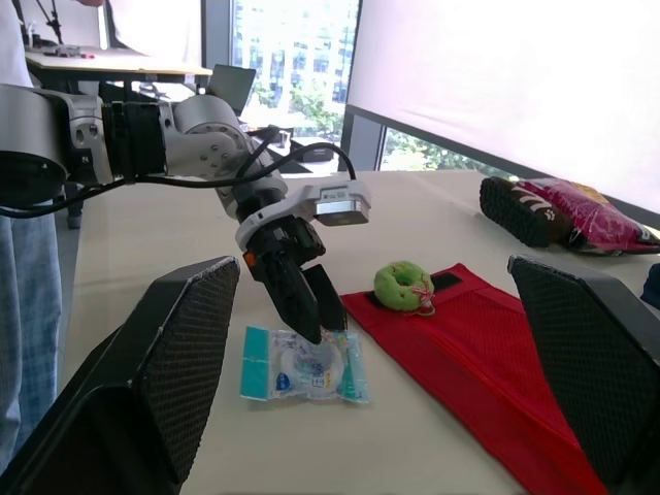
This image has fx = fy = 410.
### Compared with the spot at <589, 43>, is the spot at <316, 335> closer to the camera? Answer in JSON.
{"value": true}

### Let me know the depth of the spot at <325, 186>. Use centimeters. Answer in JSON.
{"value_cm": 33.2}

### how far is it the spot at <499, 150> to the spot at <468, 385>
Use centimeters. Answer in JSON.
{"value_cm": 79.7}

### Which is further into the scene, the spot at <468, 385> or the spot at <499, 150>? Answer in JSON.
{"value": "spot at <499, 150>"}

